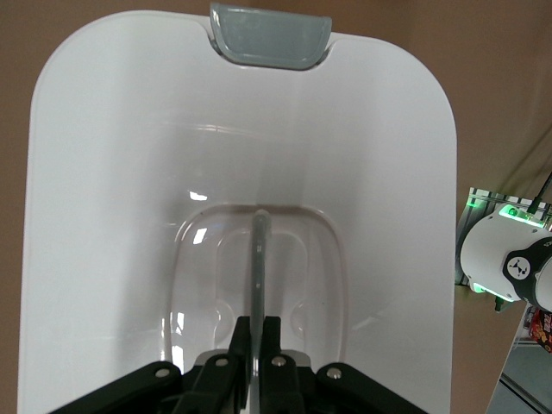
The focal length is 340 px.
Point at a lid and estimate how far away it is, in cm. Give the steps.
Pixel: (112, 216)
Edge pixels: (25, 211), (454, 219)
Span in the image = sqrt((454 - 25)**2 + (219 - 211)**2) = 429 px
Physical span ~ 23.2 cm
Distance from the camera = focal length * physical span / span in the image = 340 * 23.2 / 429 = 18.4 cm
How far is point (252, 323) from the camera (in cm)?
15.7
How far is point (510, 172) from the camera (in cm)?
59.0
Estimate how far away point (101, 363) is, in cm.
17.5
